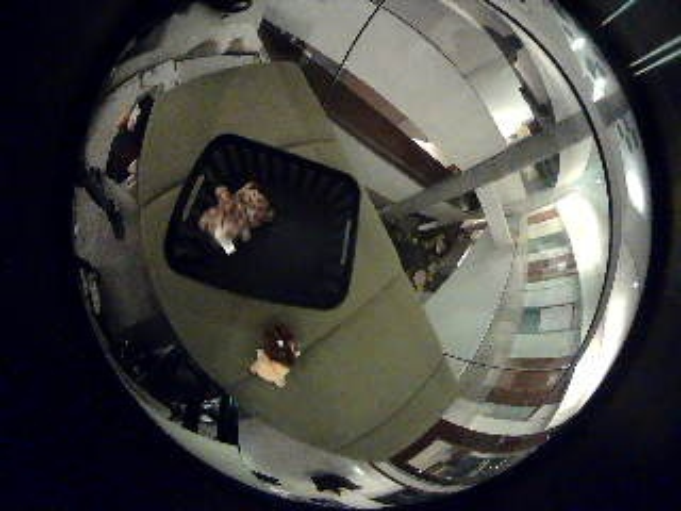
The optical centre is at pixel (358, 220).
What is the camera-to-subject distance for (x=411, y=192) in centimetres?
546.5

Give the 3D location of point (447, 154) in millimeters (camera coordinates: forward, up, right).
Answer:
(3754, 1723, 2424)

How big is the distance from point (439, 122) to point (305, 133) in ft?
12.677

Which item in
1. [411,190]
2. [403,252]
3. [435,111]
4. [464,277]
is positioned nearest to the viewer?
[435,111]

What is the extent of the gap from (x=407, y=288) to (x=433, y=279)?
20.877 ft

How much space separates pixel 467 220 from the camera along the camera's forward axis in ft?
20.062

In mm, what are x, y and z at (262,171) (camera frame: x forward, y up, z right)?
(372, 124, -253)

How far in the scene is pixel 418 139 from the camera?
158.39 inches

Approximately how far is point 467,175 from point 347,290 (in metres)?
4.794

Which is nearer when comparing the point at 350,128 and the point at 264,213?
the point at 264,213

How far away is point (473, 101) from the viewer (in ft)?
7.811

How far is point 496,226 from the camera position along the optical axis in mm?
3629

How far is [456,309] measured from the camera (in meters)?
2.565

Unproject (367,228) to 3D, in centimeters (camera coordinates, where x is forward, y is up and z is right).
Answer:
(55.3, -3.7, 3.1)

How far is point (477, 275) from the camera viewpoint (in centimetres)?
317.0

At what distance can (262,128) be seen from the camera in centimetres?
44.5

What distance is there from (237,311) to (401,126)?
15.473 feet

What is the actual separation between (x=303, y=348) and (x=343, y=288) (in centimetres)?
25.7

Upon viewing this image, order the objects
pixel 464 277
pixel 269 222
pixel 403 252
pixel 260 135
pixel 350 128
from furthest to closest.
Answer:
pixel 403 252
pixel 350 128
pixel 464 277
pixel 260 135
pixel 269 222

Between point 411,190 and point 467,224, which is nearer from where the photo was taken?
point 411,190

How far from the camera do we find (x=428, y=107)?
290.4 cm

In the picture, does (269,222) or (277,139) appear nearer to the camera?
(269,222)

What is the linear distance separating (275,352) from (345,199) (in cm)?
41.5
